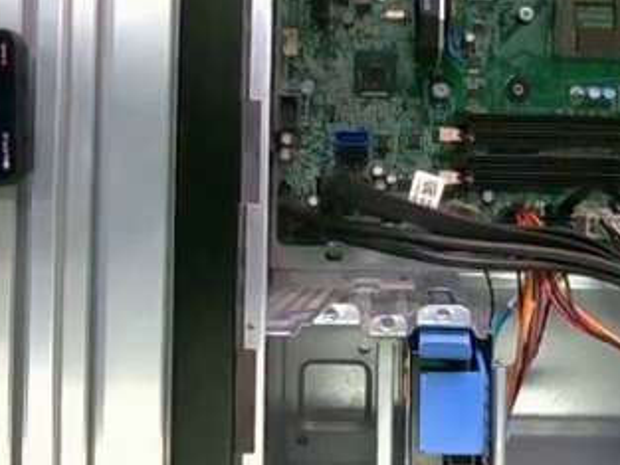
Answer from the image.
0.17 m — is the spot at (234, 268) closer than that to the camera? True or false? false
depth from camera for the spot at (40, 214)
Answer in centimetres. Maybe 43 cm.
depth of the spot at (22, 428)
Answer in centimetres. I'd say 43 cm.
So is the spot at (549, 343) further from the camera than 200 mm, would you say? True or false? true
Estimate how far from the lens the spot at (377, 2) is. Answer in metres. Estimated at 0.39 m.
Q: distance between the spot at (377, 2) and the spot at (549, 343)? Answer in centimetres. About 20 cm apart.
